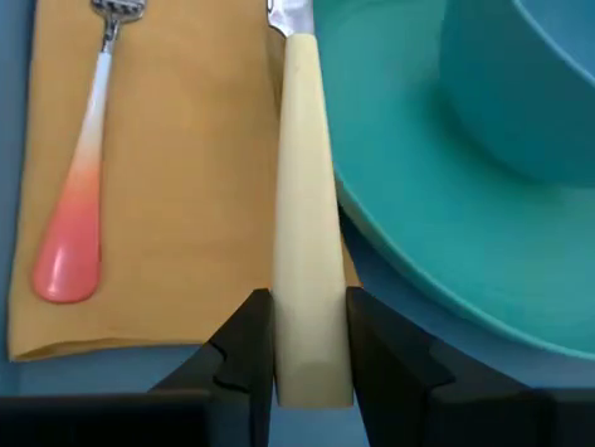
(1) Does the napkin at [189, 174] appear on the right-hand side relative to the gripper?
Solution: No
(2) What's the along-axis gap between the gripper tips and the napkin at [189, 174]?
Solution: 75 millimetres
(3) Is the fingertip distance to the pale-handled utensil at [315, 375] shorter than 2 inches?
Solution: Yes
